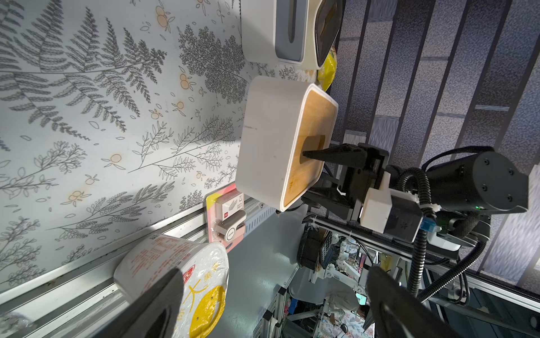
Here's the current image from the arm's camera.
How far do the fingertips need to slide left or right to match up with the wood-lidded tissue box at (269, 140) in centimetres? Just the number. Positive means right.
-0.3
At what distance from the camera does the wood-lidded tissue box at (269, 140) appear in centimetres? Just the number.
18.1
Homework: in the wrist camera image, how far above or below the gripper axis is the wood-lidded tissue box at (269, 140) in centimetres? Just the number. Use signs: + is up.
2.8
